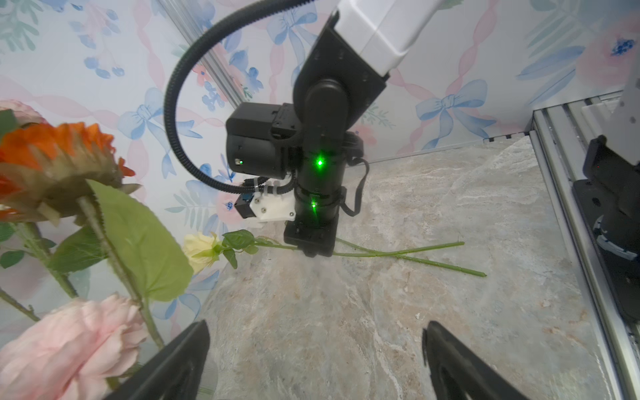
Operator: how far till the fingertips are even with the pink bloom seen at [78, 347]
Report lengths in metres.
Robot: 0.023m.
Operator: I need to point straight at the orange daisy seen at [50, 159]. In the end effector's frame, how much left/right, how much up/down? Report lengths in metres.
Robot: Left 0.177m / up 0.046m.
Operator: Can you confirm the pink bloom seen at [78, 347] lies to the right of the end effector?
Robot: No.
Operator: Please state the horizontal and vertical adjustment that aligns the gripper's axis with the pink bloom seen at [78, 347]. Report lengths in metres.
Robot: Left 0.137m / down 0.041m.
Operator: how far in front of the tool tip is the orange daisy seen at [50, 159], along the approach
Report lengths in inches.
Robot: 3.5in.
